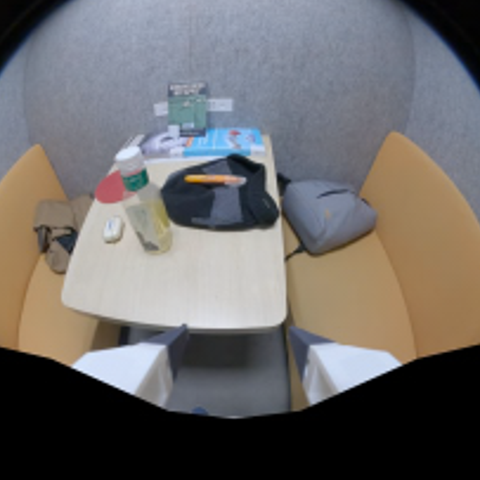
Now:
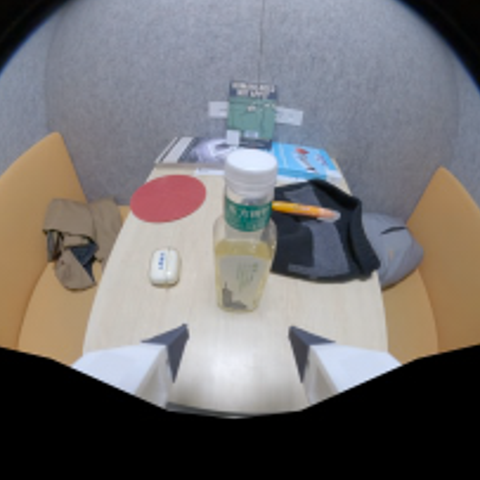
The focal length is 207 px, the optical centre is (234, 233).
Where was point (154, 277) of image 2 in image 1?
[105, 236]
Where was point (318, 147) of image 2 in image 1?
[251, 127]
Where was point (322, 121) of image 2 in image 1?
[252, 104]
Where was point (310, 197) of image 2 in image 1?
[224, 168]
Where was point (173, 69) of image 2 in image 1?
[124, 82]
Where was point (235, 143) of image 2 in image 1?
[176, 134]
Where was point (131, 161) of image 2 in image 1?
[99, 161]
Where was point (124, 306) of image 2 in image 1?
[87, 259]
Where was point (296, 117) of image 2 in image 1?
[227, 104]
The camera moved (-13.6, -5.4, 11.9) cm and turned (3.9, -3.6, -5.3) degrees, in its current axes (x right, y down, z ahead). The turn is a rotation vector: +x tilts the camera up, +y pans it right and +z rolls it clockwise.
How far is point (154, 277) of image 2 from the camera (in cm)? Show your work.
In image 1: (105, 236)
Lens distortion: too large to triangulate
Depth by eye ≈ 27.5 cm
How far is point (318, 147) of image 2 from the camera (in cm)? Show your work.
In image 1: (251, 127)
Lens distortion: too large to triangulate
Depth by eye ≈ 61.6 cm
